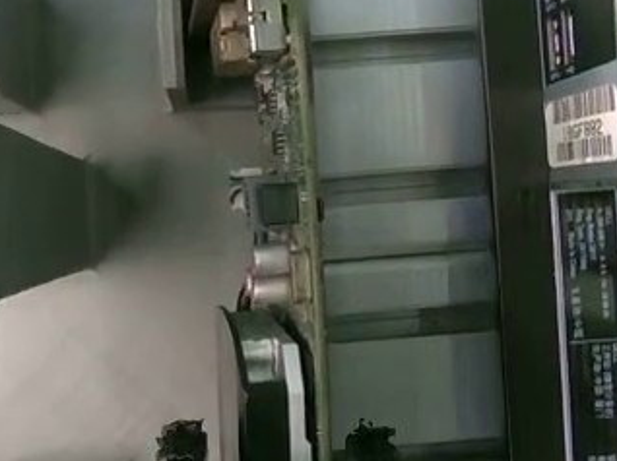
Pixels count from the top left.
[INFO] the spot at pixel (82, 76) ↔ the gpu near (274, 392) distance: 116 millimeters.
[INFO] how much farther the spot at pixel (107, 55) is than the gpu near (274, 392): 71 millimeters.
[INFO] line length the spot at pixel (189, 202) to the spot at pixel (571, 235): 104 millimeters.
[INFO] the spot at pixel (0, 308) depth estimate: 208 millimeters.
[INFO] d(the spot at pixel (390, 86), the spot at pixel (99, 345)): 111 millimeters.
